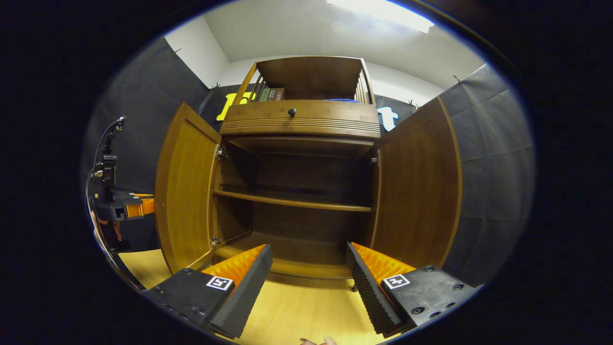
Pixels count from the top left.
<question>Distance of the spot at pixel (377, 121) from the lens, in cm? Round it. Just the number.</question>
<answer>44</answer>
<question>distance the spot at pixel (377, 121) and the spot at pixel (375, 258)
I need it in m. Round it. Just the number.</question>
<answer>0.47</answer>
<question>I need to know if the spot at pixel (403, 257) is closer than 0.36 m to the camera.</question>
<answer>yes</answer>
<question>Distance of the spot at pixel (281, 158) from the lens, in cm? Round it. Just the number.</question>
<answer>86</answer>
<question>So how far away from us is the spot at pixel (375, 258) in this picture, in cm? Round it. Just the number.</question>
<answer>10</answer>
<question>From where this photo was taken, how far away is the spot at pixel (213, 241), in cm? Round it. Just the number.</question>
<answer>47</answer>
